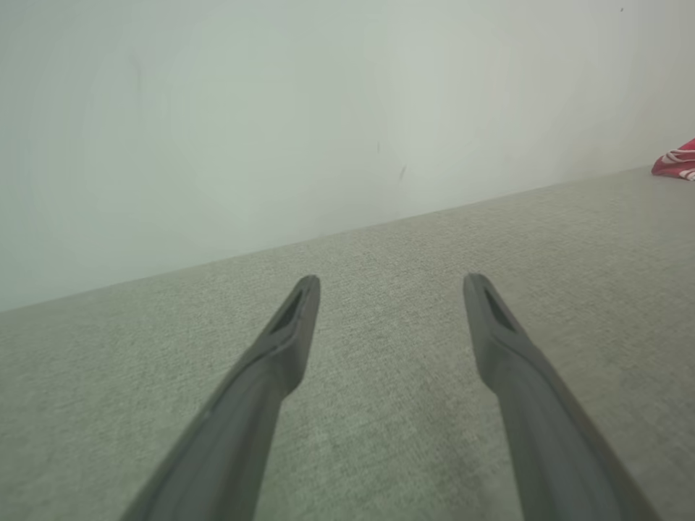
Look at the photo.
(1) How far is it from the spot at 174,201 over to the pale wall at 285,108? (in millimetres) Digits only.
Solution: 154
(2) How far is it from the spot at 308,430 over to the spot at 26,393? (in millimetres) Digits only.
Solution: 131
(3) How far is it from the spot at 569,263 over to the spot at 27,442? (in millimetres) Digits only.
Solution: 266
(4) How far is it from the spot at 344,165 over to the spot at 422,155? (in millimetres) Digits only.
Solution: 110
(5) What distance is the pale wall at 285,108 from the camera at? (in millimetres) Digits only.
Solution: 390
